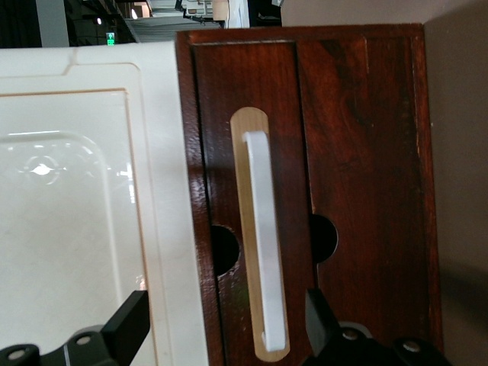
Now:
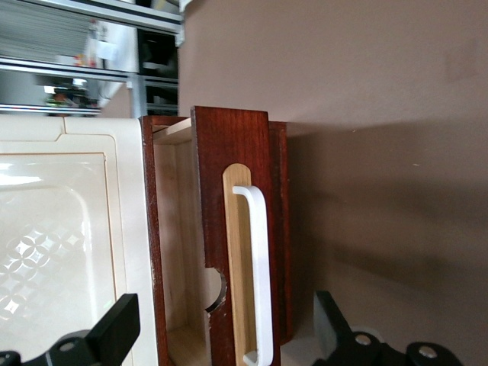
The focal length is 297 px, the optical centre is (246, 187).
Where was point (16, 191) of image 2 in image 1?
[21, 140]
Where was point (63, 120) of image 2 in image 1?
[75, 49]
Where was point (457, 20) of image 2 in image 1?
out of view
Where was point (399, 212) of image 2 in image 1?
out of view
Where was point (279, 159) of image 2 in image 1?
[411, 89]
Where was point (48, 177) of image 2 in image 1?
[57, 122]
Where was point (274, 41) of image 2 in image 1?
out of view
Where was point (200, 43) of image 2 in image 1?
out of view
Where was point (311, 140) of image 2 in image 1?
[485, 26]
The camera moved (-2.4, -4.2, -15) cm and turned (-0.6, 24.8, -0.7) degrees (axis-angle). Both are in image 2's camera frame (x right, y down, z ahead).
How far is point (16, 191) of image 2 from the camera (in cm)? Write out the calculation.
Match in image 1: (21, 140)
Lens distortion: small
Without the rotation = (21, 140) rotated by (0.6, -24.8, 0.7) degrees = (-311, 97)
Parallax in x = -311 - 16 = -327 px
Pixels from centre = -311 - 246 = -557 px
Depth = (focal length * move right - pixels from centre * move ahead) / parallax = (297 * (-2.4) - (-557) * (-15)) / (-327) = (-712.8 - 8355) / (-327) = -9067.8 / (-327) = 27.7 cm
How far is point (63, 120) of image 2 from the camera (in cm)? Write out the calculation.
Match in image 1: (75, 49)
Lens distortion: small
Without the rotation = (75, 49) rotated by (0.6, -24.8, 0.7) degrees = (-173, -29)
Parallax in x = -173 - 63 = -236 px
Pixels from centre = -173 - 246 = -419 px
Depth = (focal length * move right - pixels from centre * move ahead) / parallax = (297 * (-2.4) - (-419) * (-15)) / (-236) = (-712.8 - 6285) / (-236) = -6997.8 / (-236) = 29.7 cm
